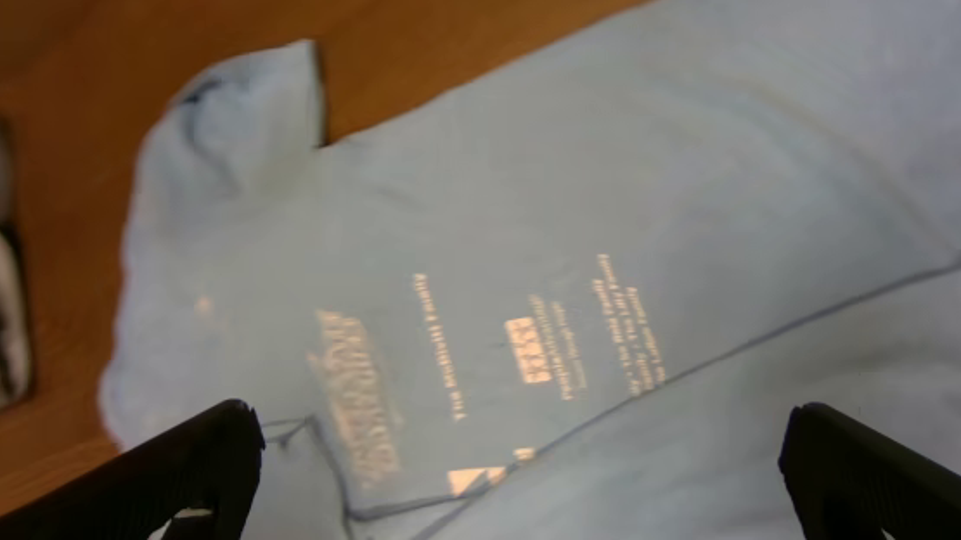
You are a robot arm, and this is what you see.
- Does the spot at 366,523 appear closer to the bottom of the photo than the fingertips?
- yes
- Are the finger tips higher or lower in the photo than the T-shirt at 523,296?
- lower
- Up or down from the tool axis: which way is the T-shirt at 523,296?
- down
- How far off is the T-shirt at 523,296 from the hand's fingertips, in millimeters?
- 252 millimeters
